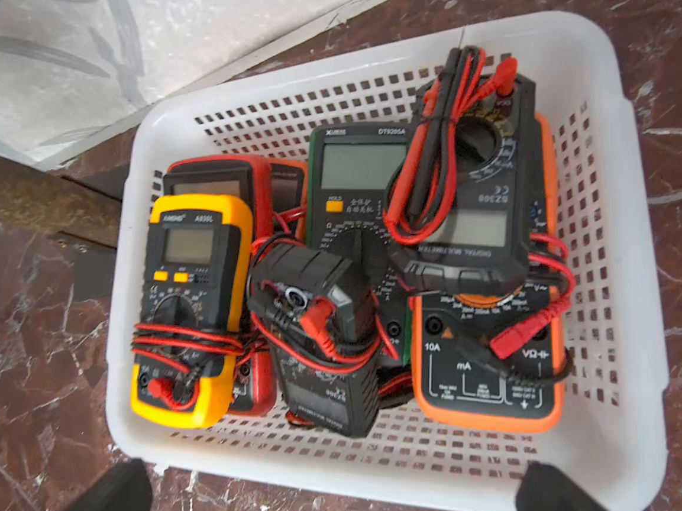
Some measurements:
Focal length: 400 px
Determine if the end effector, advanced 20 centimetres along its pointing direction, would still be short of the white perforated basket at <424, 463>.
no
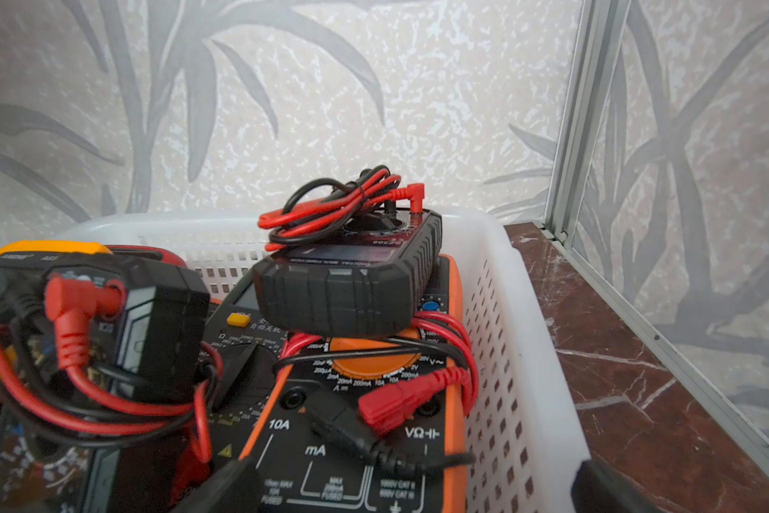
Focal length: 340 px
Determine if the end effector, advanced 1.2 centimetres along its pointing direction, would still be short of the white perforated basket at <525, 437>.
yes
